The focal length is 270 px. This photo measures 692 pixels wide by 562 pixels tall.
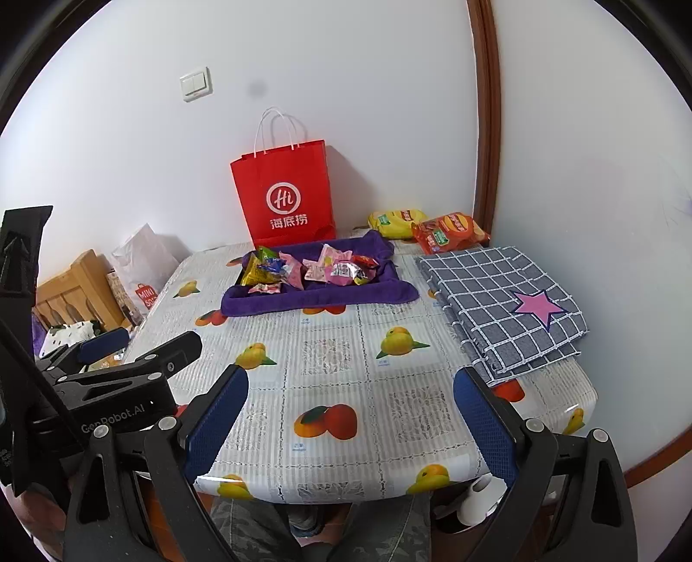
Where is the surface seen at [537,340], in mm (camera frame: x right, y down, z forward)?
(295, 72, 345)

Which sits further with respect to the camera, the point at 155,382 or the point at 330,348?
the point at 330,348

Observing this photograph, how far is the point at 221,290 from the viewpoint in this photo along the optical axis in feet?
1.938

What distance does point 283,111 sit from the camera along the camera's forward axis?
560 millimetres

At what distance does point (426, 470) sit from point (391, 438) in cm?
6.2

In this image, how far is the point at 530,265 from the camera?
503 millimetres

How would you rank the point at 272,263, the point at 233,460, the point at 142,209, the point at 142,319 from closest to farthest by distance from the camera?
the point at 233,460 → the point at 272,263 → the point at 142,209 → the point at 142,319

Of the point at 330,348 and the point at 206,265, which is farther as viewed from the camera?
the point at 206,265

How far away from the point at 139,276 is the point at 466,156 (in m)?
1.080

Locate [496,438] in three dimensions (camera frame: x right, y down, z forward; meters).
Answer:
(0.049, 0.049, 0.072)

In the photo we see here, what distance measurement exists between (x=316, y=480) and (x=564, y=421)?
1.134 feet

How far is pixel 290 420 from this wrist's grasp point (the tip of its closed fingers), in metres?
0.250

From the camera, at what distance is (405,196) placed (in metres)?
0.757

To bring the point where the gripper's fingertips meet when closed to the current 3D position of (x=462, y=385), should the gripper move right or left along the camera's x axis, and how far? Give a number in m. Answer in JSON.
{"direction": "right", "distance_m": 0.048}

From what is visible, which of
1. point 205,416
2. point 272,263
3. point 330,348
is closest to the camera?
point 205,416

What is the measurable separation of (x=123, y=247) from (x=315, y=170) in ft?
1.981

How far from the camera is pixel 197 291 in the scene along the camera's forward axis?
1.962 ft

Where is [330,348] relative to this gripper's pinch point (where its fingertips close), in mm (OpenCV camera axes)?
(-35, 50, 297)

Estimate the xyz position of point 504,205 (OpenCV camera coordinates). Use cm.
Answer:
(45.7, -26.6, 67.4)

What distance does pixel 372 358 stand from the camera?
39.8 cm

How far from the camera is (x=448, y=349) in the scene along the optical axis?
39.8 cm

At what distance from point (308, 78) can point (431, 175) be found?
450mm

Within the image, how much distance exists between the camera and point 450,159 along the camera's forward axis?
0.685m

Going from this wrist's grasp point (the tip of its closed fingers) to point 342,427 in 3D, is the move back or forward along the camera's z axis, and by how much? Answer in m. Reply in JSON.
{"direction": "forward", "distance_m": 0.184}

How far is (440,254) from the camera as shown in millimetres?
570

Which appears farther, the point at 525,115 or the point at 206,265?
the point at 206,265

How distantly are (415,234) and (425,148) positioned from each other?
0.901 feet
